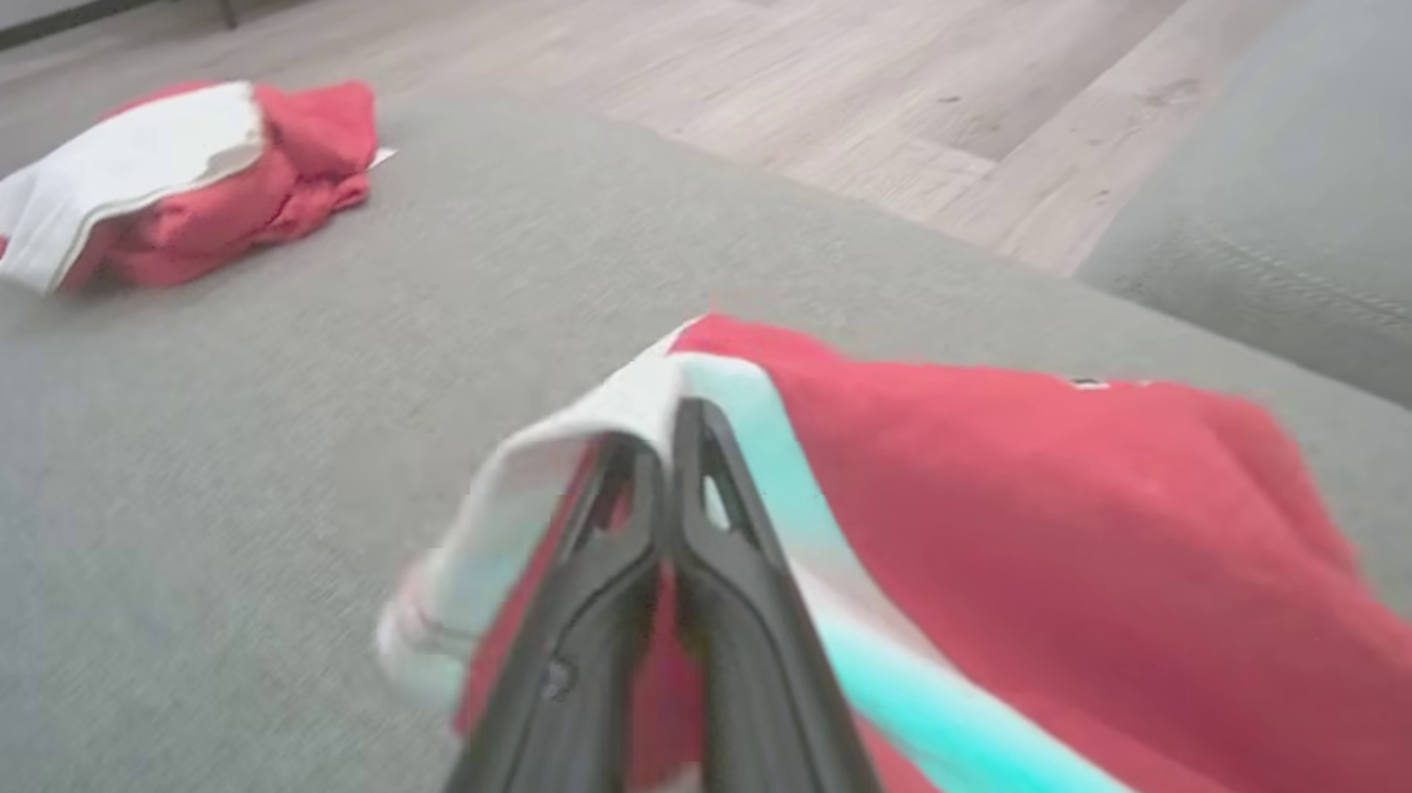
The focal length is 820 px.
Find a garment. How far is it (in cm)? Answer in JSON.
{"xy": [215, 184], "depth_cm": 36.7}
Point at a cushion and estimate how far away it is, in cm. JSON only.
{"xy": [30, 550], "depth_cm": 26.8}
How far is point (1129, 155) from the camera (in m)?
1.136
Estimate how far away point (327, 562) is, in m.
0.250
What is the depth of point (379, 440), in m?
0.286
